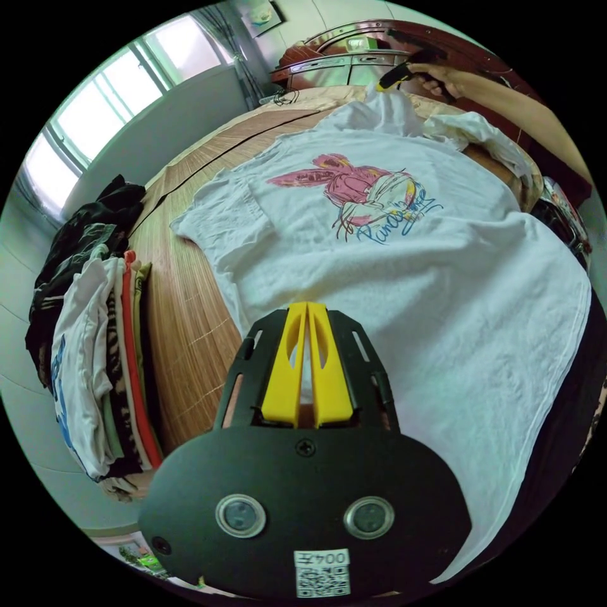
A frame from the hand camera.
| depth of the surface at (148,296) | 0.316 m |
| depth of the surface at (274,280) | 0.229 m |
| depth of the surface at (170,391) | 0.218 m |
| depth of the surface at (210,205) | 0.348 m |
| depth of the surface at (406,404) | 0.150 m |
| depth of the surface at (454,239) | 0.169 m |
